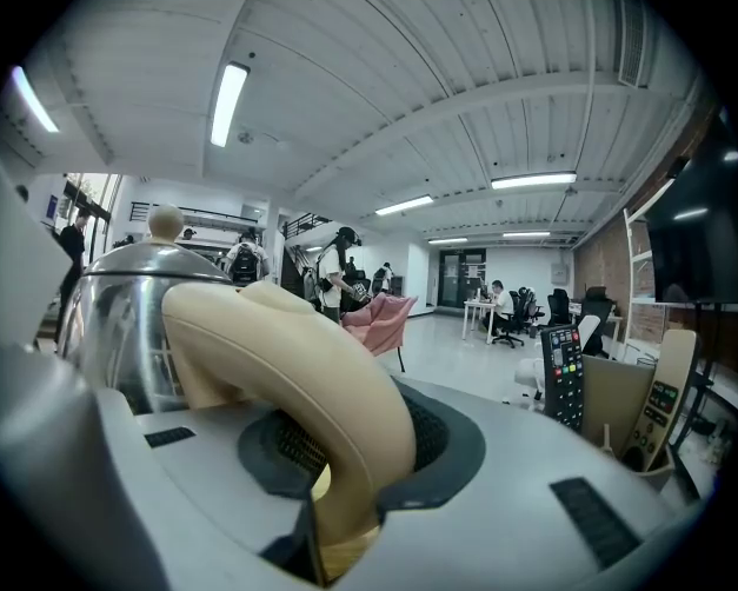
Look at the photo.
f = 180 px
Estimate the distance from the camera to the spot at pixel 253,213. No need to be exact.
3.8 m

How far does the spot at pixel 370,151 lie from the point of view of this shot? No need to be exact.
2.0 m

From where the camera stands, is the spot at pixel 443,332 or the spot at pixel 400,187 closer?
The spot at pixel 400,187

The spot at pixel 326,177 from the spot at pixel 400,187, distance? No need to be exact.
1.5 m

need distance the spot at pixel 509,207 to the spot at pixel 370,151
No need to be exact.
3.4 m

